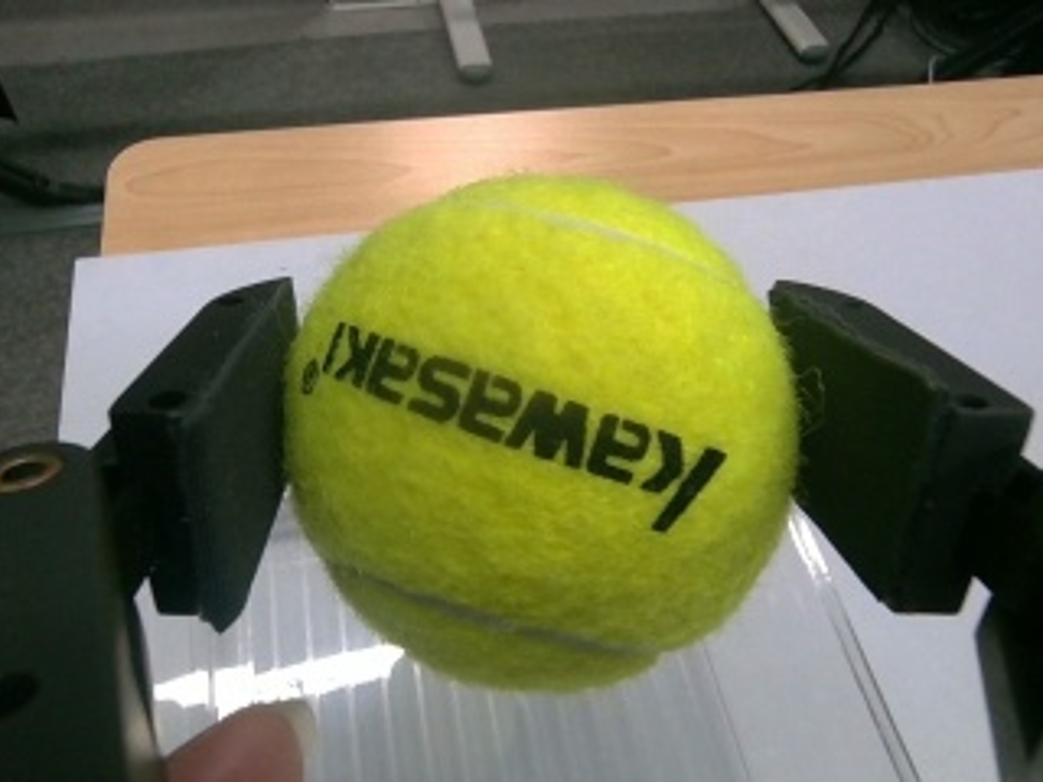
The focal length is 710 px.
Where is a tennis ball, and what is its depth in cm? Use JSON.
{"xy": [539, 408], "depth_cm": 8.0}
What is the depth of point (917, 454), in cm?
7.9
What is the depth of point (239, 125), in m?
1.326
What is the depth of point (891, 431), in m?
0.084
